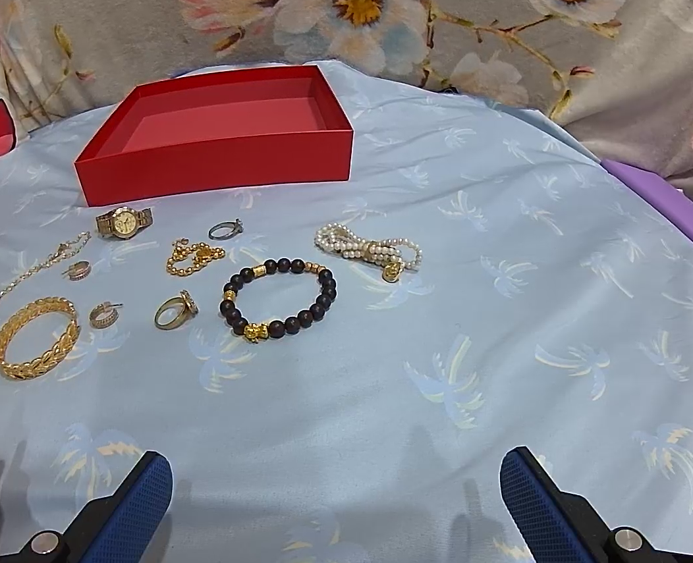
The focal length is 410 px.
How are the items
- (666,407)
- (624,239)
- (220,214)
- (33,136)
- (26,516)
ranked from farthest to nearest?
1. (33,136)
2. (624,239)
3. (220,214)
4. (666,407)
5. (26,516)

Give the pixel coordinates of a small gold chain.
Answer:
[194,258]

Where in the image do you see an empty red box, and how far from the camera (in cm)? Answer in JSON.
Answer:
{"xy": [215, 160], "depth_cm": 31.5}

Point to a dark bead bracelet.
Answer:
(278, 299)

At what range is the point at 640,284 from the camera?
0.270m

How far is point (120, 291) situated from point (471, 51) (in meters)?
0.570

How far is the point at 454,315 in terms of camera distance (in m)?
0.216

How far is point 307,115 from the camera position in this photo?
1.540 feet

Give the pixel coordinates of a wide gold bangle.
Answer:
[34, 337]

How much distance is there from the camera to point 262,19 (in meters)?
0.501

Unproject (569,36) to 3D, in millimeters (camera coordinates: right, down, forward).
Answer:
(331, -384, 467)

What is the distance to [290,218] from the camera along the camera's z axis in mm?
296

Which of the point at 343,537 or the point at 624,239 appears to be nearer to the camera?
the point at 343,537

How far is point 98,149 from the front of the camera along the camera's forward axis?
1.090 feet

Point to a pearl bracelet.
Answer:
(368,249)

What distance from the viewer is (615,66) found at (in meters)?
0.468

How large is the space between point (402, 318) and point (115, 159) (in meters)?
0.264

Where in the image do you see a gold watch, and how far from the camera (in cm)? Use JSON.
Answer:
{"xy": [124, 222], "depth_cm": 26.4}

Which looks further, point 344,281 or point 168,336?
point 344,281

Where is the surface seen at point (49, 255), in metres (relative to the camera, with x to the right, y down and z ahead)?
(-0.218, -0.028, 0.245)

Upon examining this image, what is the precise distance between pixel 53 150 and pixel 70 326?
16.17 inches

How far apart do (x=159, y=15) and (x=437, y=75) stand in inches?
17.13

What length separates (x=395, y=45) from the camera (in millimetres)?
532
